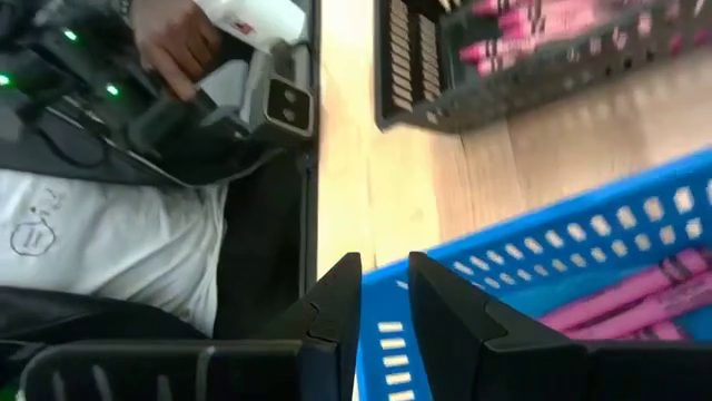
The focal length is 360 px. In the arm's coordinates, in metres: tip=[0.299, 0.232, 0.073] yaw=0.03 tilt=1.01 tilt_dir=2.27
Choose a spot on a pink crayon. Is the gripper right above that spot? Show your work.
Pink crayon: pixel (685, 265)
Spot straight below the gripper: (505, 290)
Error right in the image ~ 0.064 m
Error up in the image ~ 0.001 m
Image right, in the arm's axes = (cos(yaw), sin(yaw)) = (cos(0.03), sin(0.03)) = (1.000, 0.030)
Image up, in the arm's axes = (-sin(yaw), cos(yaw)) = (-0.030, 1.000)
Move = error right * image right + error up * image up = 0.064 * (1.000, 0.030) + 0.001 * (-0.030, 1.000) = (0.064, 0.003) m
Target = tip + move = (0.299, 0.232) + (0.064, 0.003) = (0.363, 0.235) m
Distance to move = sqrt(0.064**2 + 0.003**2) = 0.064 m
Lined up (within 0.02 m)? 0.064 >= 0.02, so no
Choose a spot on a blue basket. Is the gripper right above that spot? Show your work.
Blue basket: pixel (560, 252)
Spot straight below the gripper: (505, 290)
Error right in the image ~ 0.033 m
Error up in the image ~ 0.007 m
Image right, in the arm's axes = (cos(yaw), sin(yaw)) = (cos(0.03), sin(0.03)) = (1.000, 0.030)
Image up, in the arm's axes = (-sin(yaw), cos(yaw)) = (-0.030, 1.000)
Move = error right * image right + error up * image up = 0.033 * (1.000, 0.030) + 0.007 * (-0.030, 1.000) = (0.033, 0.008) m
Target = tip + move = (0.299, 0.232) + (0.033, 0.008) = (0.332, 0.240) m
Distance to move = sqrt(0.033**2 + 0.008**2) = 0.034 m
Lined up (within 0.02 m)? 0.034 >= 0.02, so no
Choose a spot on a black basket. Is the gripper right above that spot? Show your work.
Black basket: pixel (426, 67)
Spot straight below the gripper: (505, 290)
Error right in the image ~ -0.018 m
Error up in the image ~ 0.127 m
Image right, in the arm's axes = (cos(yaw), sin(yaw)) = (cos(0.03), sin(0.03)) = (1.000, 0.030)
Image up, in the arm's axes = (-sin(yaw), cos(yaw)) = (-0.030, 1.000)
Move = error right * image right + error up * image up = -0.018 * (1.000, 0.030) + 0.127 * (-0.030, 1.000) = (-0.022, 0.126) m
Target = tip + move = (0.299, 0.232) + (-0.022, 0.126) = (0.277, 0.358) m
Distance to move = sqrt((-0.022)**2 + 0.126**2) = 0.128 m
Lined up (within 0.02 m)? 0.128 >= 0.02, so no
